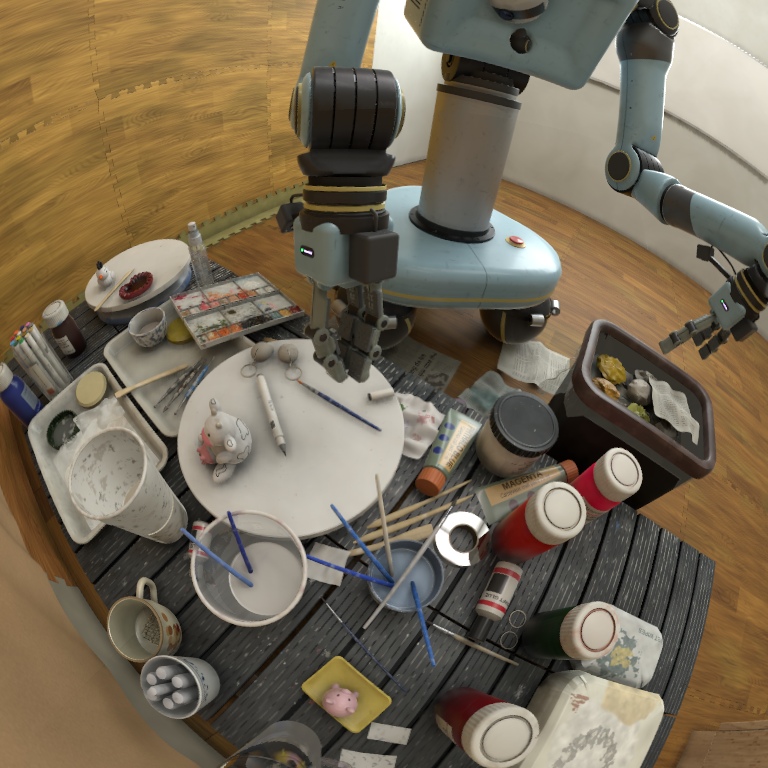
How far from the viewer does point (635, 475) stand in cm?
32.7

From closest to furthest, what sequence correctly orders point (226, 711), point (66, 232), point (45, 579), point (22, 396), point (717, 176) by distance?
point (226, 711), point (45, 579), point (22, 396), point (66, 232), point (717, 176)

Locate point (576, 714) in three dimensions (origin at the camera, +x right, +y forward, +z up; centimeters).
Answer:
(19.8, 20.5, -34.0)

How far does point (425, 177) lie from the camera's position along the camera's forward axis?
24.54 inches

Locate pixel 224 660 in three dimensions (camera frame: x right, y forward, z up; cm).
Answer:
(-17.8, 27.7, -30.8)

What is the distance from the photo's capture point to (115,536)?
1.115ft

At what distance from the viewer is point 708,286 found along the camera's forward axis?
56.61 inches

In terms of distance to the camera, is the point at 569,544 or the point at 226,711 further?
the point at 569,544

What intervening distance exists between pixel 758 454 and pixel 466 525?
1252mm

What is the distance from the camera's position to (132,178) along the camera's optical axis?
715 mm

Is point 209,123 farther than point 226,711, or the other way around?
point 209,123

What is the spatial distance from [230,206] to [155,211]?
308 millimetres

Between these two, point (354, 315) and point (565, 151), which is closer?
point (354, 315)

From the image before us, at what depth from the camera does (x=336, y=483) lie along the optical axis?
37.7 centimetres

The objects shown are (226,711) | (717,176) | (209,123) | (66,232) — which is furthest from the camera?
(717,176)

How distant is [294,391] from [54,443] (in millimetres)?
442

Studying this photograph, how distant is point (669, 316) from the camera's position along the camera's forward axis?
112.4 cm

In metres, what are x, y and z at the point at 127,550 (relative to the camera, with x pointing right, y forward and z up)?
(-0.338, 0.339, -0.220)

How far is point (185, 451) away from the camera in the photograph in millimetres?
377

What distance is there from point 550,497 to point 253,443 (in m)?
0.337

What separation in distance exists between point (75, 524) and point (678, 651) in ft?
2.938

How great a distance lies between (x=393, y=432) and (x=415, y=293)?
11.26 inches

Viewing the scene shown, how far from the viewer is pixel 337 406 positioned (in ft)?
1.440
